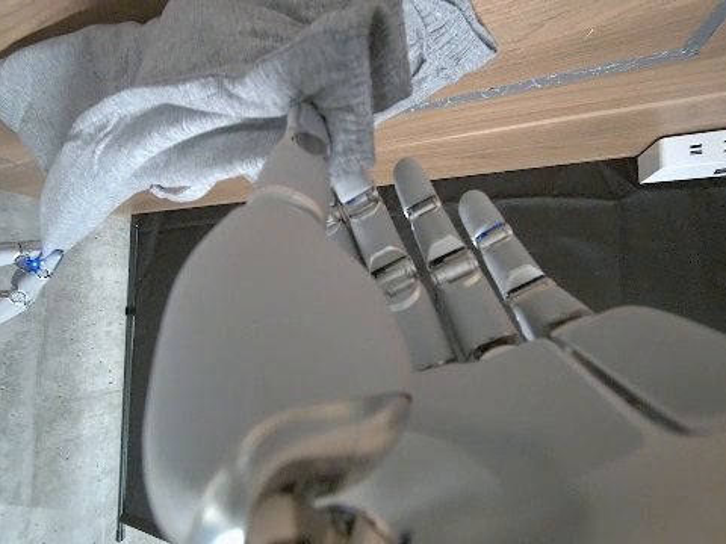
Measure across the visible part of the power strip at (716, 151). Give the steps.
Real size ≈ 6.6 cm
Edges: (713, 130), (720, 175)
Size in the image = √((720 - 713)² + (175 - 130)²) = 46 px
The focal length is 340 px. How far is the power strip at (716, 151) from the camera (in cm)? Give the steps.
Distance from the camera = focal length × real size / size in the image = 340 × 6.6 / 46 = 48.8 cm
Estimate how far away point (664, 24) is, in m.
0.31
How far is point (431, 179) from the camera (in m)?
0.69
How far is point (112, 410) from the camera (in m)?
1.04
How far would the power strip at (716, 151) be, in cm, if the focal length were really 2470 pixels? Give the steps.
Distance from the camera = focal length × real size / size in the image = 2470 × 6.6 / 46 = 354.4 cm
